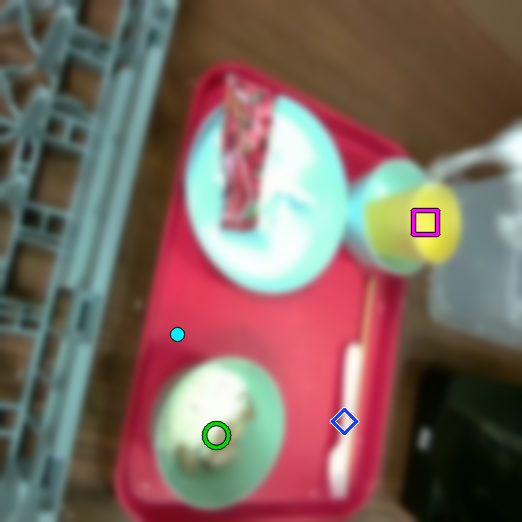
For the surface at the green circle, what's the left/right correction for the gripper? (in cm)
right by 0.6

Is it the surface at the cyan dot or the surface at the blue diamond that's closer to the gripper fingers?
surface at the cyan dot

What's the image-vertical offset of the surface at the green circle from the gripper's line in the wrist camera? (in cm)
down by 24.6

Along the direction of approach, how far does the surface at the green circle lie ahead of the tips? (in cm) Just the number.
23.3

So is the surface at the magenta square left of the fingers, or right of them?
right

